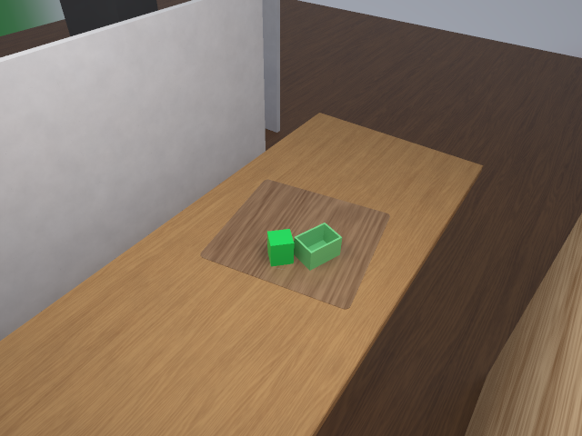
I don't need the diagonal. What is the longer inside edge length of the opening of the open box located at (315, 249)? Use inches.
3 inches.

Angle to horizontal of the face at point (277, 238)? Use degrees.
0°.

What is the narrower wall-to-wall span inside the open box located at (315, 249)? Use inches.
2 inches.

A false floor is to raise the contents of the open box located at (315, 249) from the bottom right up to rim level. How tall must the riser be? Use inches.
2 inches.

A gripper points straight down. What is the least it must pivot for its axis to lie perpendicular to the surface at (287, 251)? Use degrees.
90°.

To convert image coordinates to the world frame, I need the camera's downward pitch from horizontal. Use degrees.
40°.

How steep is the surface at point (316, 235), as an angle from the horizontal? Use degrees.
90°.

